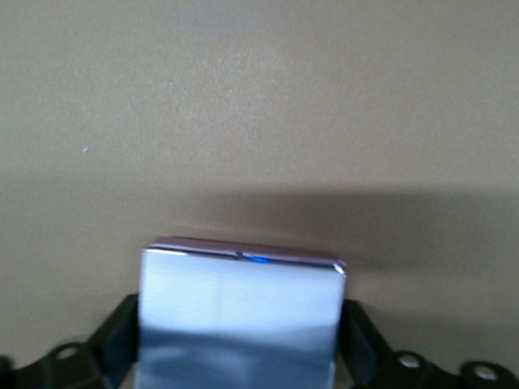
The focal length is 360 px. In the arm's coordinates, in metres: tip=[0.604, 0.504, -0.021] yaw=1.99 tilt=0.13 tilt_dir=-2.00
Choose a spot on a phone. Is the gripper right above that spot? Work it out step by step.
Phone: pixel (238, 318)
Where the gripper would land: (247, 307)
Gap right in the picture ≈ 0.002 m
Gap up in the picture ≈ 0.009 m, after correcting for the viewing angle (in raw pixels, the point is below the landing spot)
Picture right, in the arm's axes = (cos(yaw), sin(yaw)) = (cos(1.99), sin(1.99)) = (-0.407, 0.913)
Picture up, in the arm's axes = (-sin(yaw), cos(yaw)) = (-0.913, -0.407)
Move = gap right × picture right + gap up × picture up = 0.002 × (-0.407, 0.913) + 0.009 × (-0.913, -0.407) = (-0.009, -0.002) m
Target = tip + move = (0.604, 0.504) + (-0.009, -0.002) = (0.595, 0.502) m
Length of the move = √((-0.009)² + (-0.002)²) = 0.009 m
Lined up (within 0.02 m)? 0.009 < 0.02, so yes
